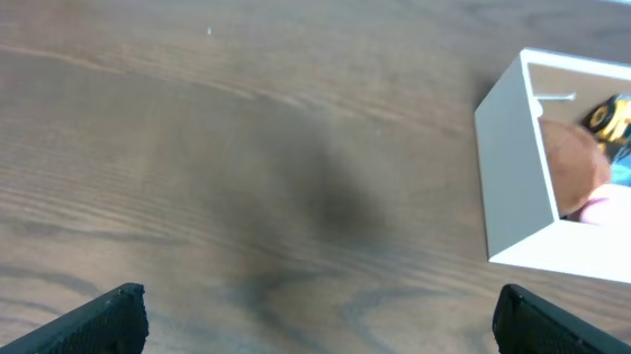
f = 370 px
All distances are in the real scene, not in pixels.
The direct distance between pixel (244, 241) and pixel (515, 196) works out to 25 cm.
Weighing pixel (515, 196) against pixel (438, 0) for camera distance, the nearer is pixel (515, 196).
distance from pixel (84, 219) to pixel (582, 136) is roughly 47 cm
The distance from pixel (438, 0) to pixel (514, 218) is 37 cm.
The camera sees pixel (514, 218) at a depth of 32 cm.
Along the camera's viewing axis, pixel (244, 241) is 34 cm out.
Along the camera's viewing axis, pixel (84, 219) is 34 cm out.
